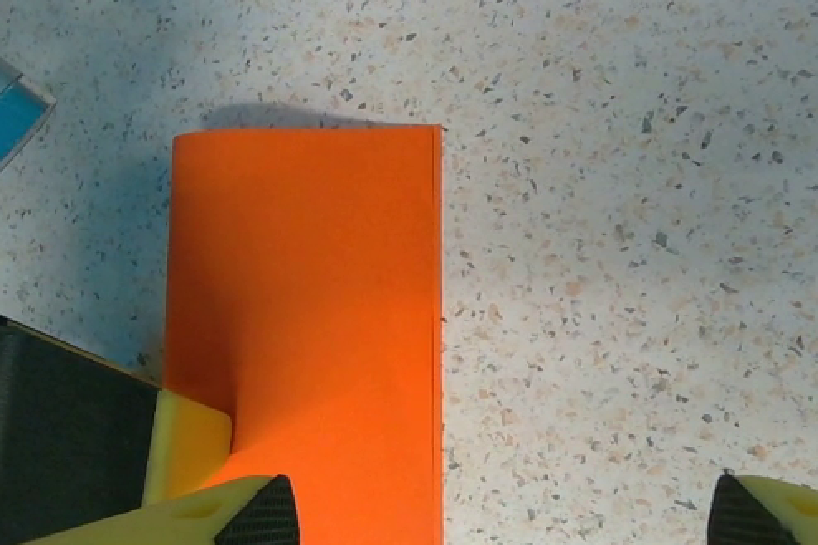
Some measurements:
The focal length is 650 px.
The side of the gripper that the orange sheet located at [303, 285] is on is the left.
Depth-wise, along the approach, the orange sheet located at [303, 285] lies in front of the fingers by 10.8cm.
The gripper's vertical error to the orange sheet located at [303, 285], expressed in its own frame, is 2.1cm down.
